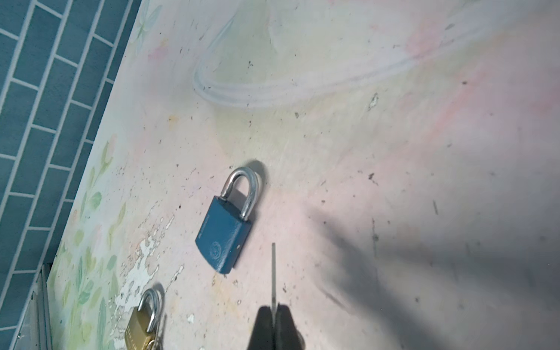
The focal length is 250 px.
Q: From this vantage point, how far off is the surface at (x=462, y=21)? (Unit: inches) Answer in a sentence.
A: The camera's distance to the surface at (x=462, y=21) comes out to 4.4 in.
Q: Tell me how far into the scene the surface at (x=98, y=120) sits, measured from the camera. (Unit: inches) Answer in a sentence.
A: Relative to the camera, the surface at (x=98, y=120) sits at a depth of 20.1 in.
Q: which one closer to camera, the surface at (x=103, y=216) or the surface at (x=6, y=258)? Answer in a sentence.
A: Out of the surface at (x=103, y=216) and the surface at (x=6, y=258), closest to the camera is the surface at (x=103, y=216).
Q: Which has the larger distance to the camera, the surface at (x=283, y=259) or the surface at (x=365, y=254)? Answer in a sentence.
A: Of the pair the surface at (x=283, y=259) and the surface at (x=365, y=254), the one farther out is the surface at (x=283, y=259).
